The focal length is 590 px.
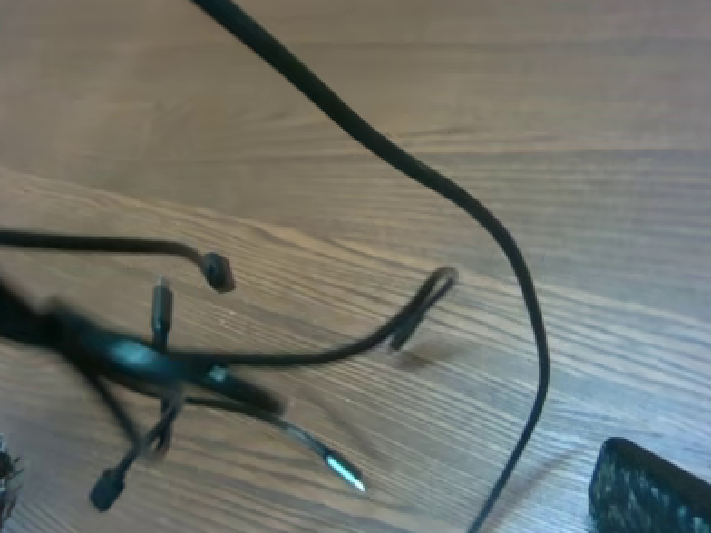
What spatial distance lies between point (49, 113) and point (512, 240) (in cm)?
61.7

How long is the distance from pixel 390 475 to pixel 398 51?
37.5 centimetres

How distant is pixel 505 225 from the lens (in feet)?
1.411

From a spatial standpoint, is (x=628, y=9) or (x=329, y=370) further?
(x=628, y=9)

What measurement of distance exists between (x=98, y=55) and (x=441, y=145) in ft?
1.717

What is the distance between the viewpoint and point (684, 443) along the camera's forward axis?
0.335 m

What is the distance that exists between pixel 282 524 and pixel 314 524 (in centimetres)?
2.3

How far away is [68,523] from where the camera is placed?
1.460 feet

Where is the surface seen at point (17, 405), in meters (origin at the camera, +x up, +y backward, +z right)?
(-0.128, -0.519, -0.311)

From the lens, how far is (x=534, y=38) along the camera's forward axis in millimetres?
499

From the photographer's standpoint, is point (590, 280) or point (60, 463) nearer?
point (590, 280)

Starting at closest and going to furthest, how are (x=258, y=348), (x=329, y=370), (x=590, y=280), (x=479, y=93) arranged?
(x=590, y=280) < (x=329, y=370) < (x=258, y=348) < (x=479, y=93)

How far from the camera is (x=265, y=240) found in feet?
1.647

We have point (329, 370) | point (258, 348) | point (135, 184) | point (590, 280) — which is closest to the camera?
point (590, 280)

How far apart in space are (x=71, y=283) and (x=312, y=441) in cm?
31.5

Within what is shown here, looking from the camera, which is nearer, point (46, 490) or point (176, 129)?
point (46, 490)

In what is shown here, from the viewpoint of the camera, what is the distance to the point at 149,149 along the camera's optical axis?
0.617 meters

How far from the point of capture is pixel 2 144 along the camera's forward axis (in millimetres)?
734

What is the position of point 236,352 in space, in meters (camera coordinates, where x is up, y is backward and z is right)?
(-0.068, -0.462, -0.094)

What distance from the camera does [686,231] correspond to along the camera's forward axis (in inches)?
15.21

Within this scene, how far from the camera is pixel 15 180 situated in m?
0.684

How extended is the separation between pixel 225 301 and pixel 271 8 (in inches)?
14.31

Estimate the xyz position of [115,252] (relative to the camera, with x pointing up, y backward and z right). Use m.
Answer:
(0.013, -0.561, -0.236)
